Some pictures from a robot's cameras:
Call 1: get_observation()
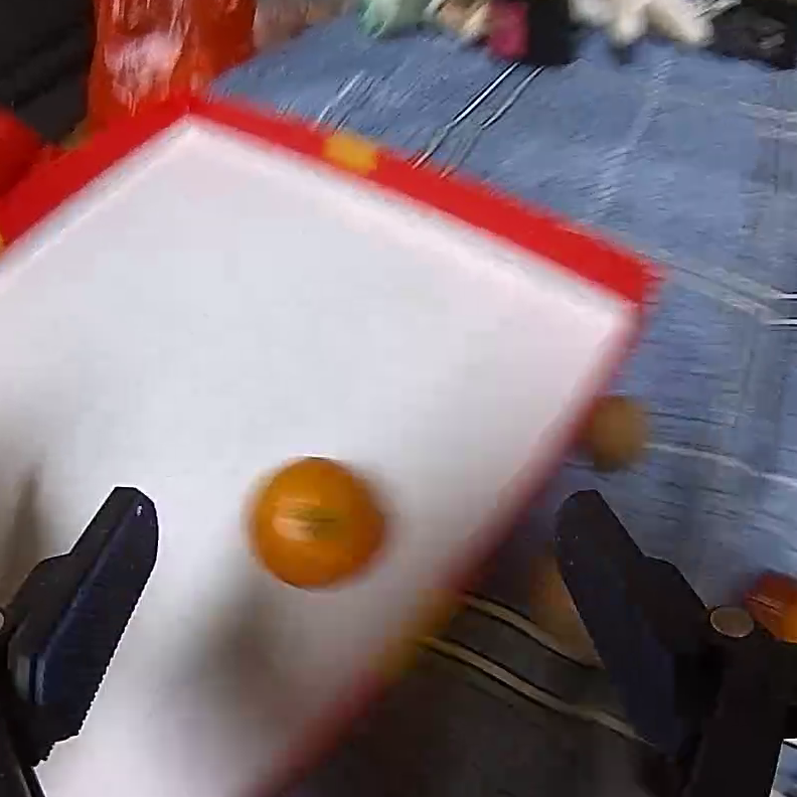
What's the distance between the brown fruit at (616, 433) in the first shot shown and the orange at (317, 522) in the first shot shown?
Approximately 8.4 centimeters
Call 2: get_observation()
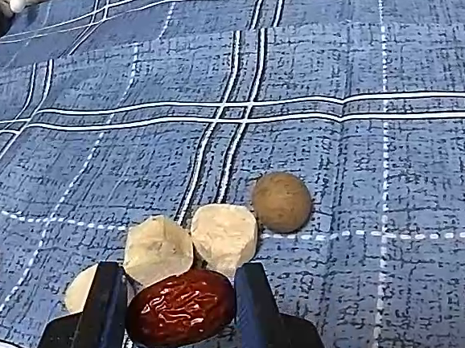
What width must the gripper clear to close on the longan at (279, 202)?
Approximately 2.2 centimeters
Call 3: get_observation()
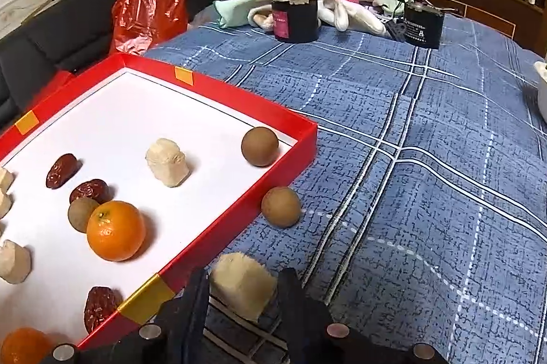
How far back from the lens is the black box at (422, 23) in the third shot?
Approximately 26.5 centimeters
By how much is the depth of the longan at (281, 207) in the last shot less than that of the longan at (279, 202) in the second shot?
3.1 centimeters
